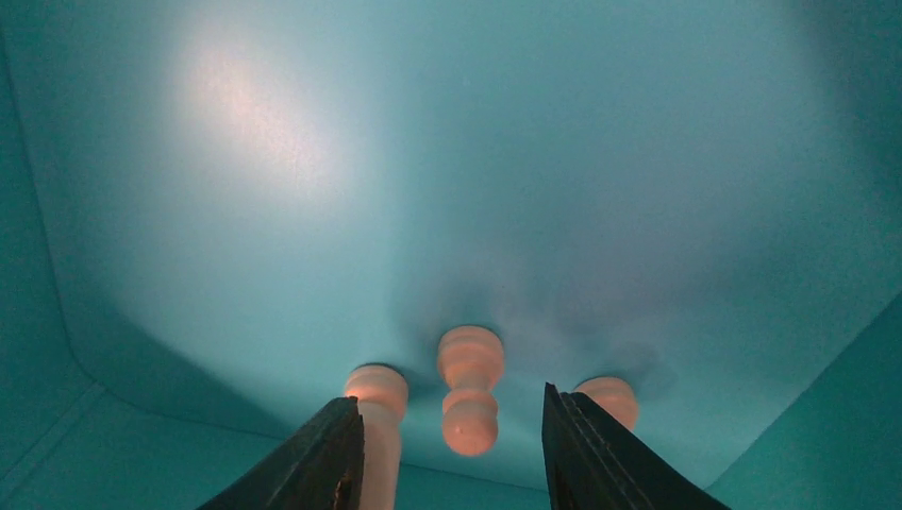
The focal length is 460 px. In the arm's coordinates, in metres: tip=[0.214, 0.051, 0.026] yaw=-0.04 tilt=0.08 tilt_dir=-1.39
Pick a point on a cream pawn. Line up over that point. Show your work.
Cream pawn: at (469, 388)
Going straight down, the gripper lands at: (462, 421)
Offset right in the image: about 0.001 m
Offset up in the image: about 0.006 m
Image right, in the arm's axes = (cos(yaw), sin(yaw)) = (cos(-0.04), sin(-0.04)) = (0.999, -0.040)
Image up, in the arm's axes = (-sin(yaw), cos(yaw)) = (0.040, 0.999)
Move = offset right * image right + offset up * image up = 0.001 * (0.999, -0.040) + 0.006 * (0.040, 0.999) = (0.001, 0.006) m
Goal = tip + move = (0.214, 0.051) + (0.001, 0.006) = (0.215, 0.057) m
Distance to move = sqrt(0.001^2 + 0.006^2) = 0.006 m
Lined up to begin with (within 0.02 m)? 0.006 < 0.02, so yes
